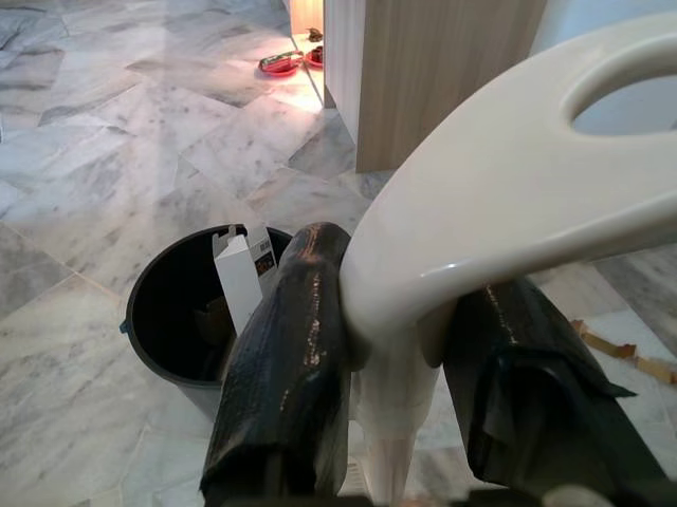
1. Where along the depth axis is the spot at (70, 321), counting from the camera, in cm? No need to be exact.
95 centimeters.
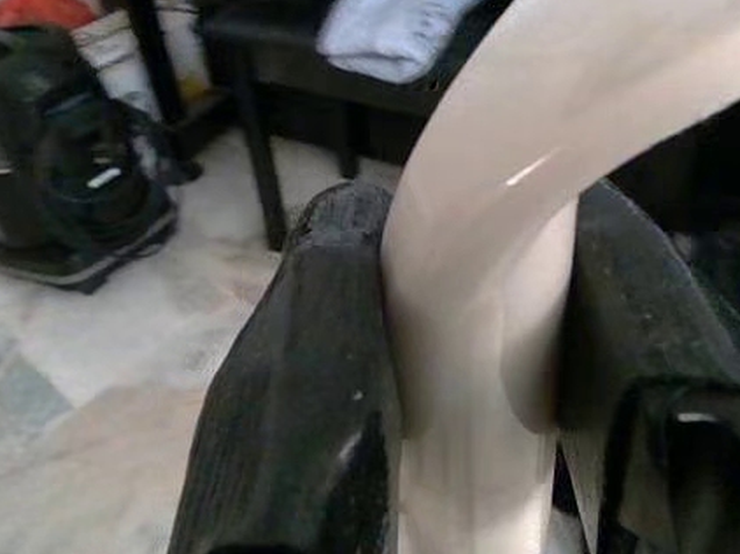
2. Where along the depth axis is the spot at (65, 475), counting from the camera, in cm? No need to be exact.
102 centimeters.
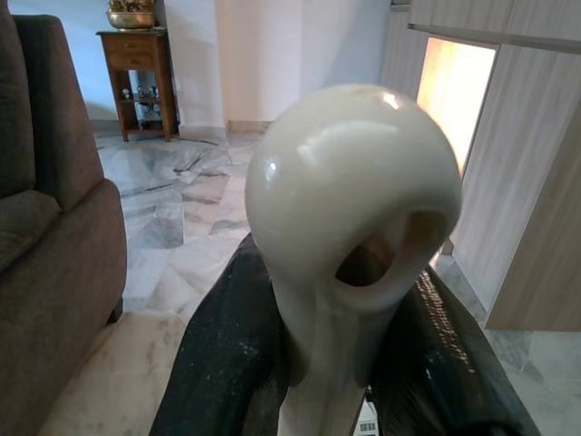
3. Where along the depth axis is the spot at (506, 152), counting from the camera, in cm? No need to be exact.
110 centimeters.
